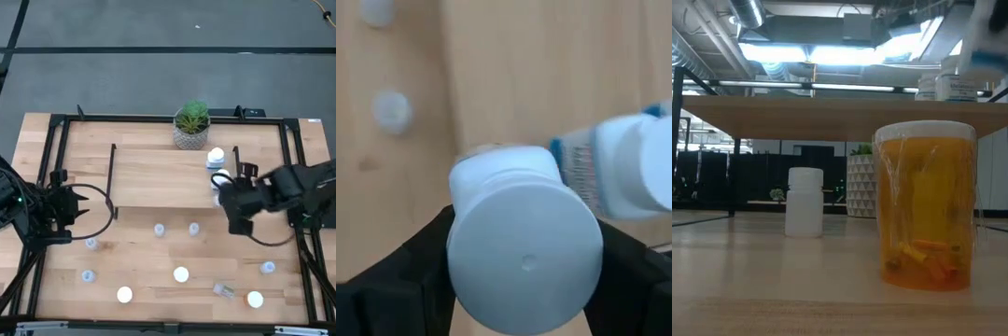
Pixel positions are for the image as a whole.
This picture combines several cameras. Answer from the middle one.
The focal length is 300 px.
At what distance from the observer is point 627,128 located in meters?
0.132

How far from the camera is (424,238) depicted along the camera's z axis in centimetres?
7.5

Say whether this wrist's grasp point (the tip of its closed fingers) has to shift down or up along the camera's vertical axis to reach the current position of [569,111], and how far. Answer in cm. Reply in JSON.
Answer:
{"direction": "up", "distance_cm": 5.6}

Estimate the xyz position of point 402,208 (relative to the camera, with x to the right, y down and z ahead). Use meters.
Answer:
(-0.106, 0.042, 0.310)

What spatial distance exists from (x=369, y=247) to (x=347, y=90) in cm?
16.1

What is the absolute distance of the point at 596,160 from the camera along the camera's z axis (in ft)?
0.471

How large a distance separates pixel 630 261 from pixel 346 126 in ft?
0.987

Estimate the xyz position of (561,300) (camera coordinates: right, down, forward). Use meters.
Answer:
(0.014, 0.032, 0.075)

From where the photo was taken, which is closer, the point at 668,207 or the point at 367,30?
the point at 668,207

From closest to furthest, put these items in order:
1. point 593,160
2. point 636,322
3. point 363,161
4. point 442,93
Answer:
point 636,322, point 593,160, point 363,161, point 442,93

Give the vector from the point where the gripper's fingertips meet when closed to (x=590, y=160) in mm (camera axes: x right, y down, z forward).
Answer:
(38, -22, 40)

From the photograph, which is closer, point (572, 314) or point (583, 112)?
point (572, 314)

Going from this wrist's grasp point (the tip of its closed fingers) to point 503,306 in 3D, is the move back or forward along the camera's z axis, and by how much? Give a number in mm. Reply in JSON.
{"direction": "back", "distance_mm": 37}

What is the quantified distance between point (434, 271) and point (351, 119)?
28.1 centimetres

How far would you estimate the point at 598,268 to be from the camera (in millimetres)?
77

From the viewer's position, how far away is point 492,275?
7.2cm

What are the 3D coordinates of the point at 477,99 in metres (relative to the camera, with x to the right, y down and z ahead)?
(-0.017, -0.043, 0.188)

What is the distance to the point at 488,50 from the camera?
191mm

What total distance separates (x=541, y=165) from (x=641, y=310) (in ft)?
0.145

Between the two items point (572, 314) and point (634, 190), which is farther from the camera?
point (634, 190)

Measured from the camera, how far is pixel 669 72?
232 mm

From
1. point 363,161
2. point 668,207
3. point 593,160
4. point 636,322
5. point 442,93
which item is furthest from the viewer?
point 442,93

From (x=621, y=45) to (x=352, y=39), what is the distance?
25.6cm

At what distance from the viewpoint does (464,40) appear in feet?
0.613

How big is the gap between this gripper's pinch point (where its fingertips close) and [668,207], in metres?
0.064

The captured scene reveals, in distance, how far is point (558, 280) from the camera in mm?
74

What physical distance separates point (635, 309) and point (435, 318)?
44 millimetres
